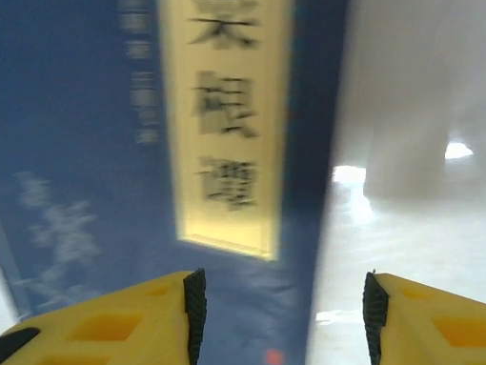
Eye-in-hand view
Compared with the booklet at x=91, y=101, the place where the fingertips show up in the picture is lower.
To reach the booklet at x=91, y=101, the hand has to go left.
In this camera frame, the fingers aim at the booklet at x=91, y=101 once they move up.
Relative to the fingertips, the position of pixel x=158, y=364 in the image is lower.
